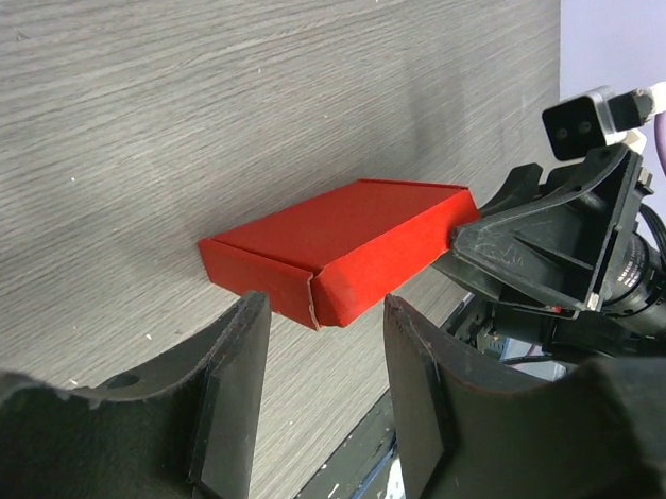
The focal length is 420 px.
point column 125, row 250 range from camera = 0.184 m
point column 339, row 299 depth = 0.158 m
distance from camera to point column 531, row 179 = 0.285 m
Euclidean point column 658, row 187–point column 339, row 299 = 0.633 m
